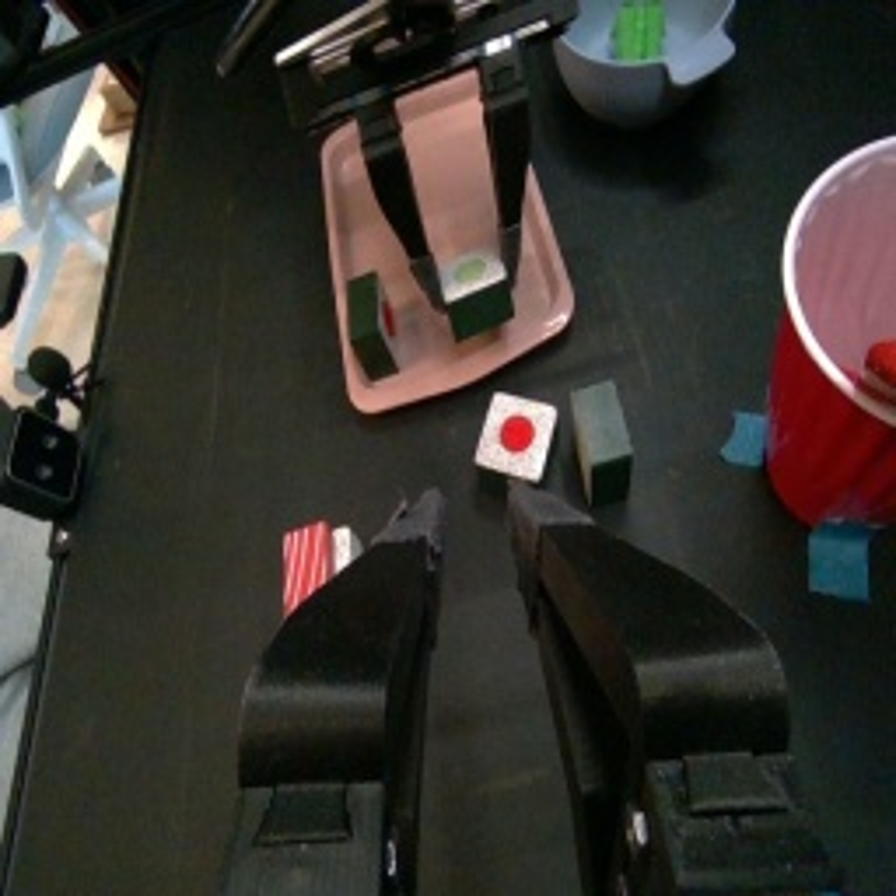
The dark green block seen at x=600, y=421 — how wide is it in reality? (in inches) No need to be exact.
1
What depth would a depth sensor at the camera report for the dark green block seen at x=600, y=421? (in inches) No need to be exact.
11
